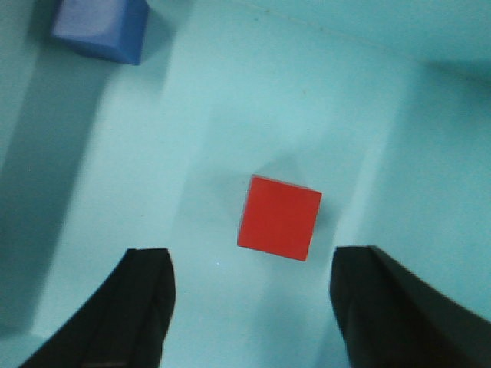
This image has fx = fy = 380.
1. The red cube — how wide is it in reality (centimeters)? Format: JSON
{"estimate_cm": 3.4}
2. How much distance separates the camera from the red cube (centimeters)? Format: JSON
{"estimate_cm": 18.2}
